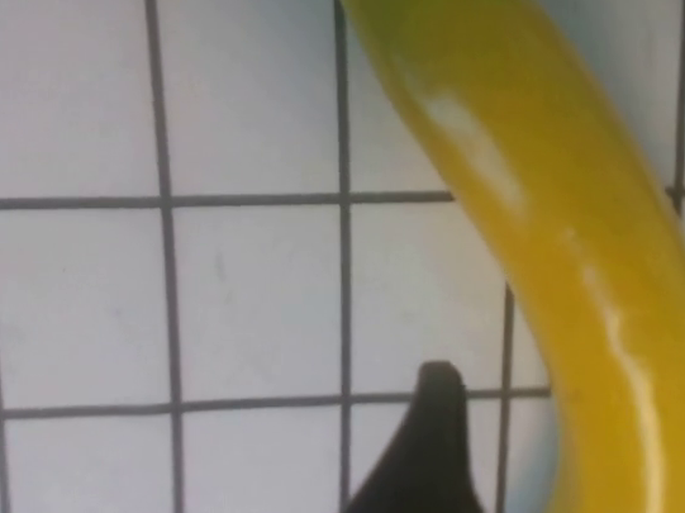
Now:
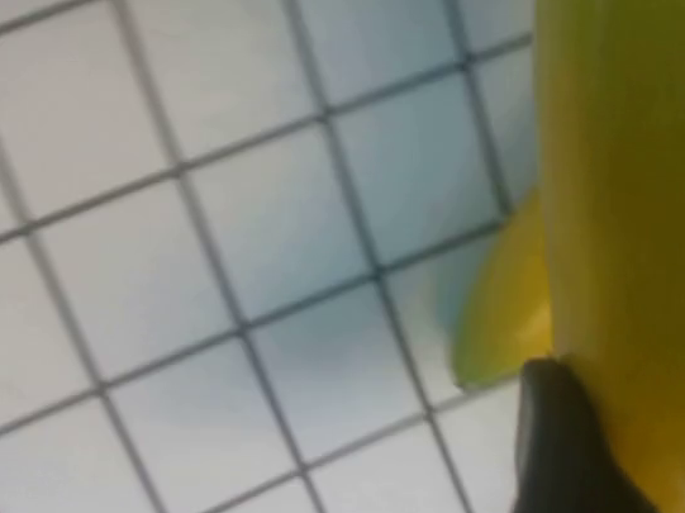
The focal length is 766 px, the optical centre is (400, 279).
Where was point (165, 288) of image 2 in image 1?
[456, 331]
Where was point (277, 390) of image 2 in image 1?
[505, 475]
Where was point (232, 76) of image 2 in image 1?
hidden
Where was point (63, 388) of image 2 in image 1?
[309, 388]
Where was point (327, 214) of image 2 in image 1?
hidden
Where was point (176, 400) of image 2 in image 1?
hidden
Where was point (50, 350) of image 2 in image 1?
[314, 344]
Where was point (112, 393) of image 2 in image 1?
[352, 412]
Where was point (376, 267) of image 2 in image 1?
hidden
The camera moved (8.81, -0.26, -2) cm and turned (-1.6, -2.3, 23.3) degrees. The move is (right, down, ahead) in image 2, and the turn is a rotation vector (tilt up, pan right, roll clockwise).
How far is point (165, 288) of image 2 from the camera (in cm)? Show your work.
Same point in image 1: (456, 331)
Lens distortion: small
Corrected for the turn = (456, 331) rotated by (1.6, 2.3, -23.3) degrees = (498, 278)
Shift in x = 498 - 165 = 333 px
Pixels from centre = 498 - 400 = 98 px
Depth = (focal length * move right - pixels from centre * move ahead) / shift = (766 * 8.81 - 98 * (-2)) / 333 = (6748.46 - (-196)) / 333 = 6944.46 / 333 = 20.9 cm
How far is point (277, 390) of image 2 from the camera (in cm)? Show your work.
Same point in image 1: (505, 475)
Lens distortion: small
Corrected for the turn = (505, 475) rotated by (1.6, 2.3, -23.3) degrees = (600, 391)
Shift in x = 600 - 277 = 323 px
Pixels from centre = 600 - 400 = 200 px
Depth = (focal length * move right - pixels from centre * move ahead) / shift = (766 * 8.81 - 200 * (-2)) / 323 = (6748.46 - (-400)) / 323 = 7148.46 / 323 = 22.1 cm
